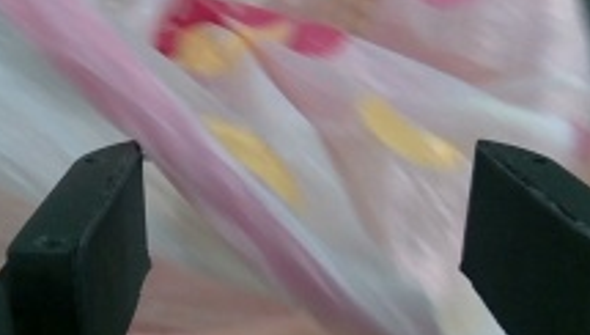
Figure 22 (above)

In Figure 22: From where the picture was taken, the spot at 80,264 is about 68 millimetres away.
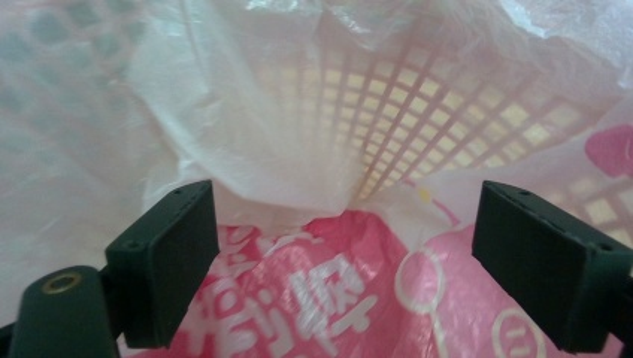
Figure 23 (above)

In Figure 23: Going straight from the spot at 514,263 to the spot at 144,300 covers 87 millimetres.
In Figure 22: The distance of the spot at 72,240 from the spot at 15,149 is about 135 millimetres.
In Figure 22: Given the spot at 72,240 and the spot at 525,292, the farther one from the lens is the spot at 525,292.
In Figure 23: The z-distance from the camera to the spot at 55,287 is 60 millimetres.
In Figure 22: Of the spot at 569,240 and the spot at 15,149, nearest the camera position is the spot at 569,240.
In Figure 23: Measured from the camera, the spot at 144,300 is 66 millimetres away.
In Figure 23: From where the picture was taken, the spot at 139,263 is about 64 millimetres away.
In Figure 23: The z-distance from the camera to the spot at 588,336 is 67 millimetres.
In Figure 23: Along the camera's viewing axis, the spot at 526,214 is 78 millimetres out.
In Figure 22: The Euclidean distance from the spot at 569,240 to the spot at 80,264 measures 60 millimetres.
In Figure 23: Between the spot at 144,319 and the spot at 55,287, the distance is 17 millimetres.
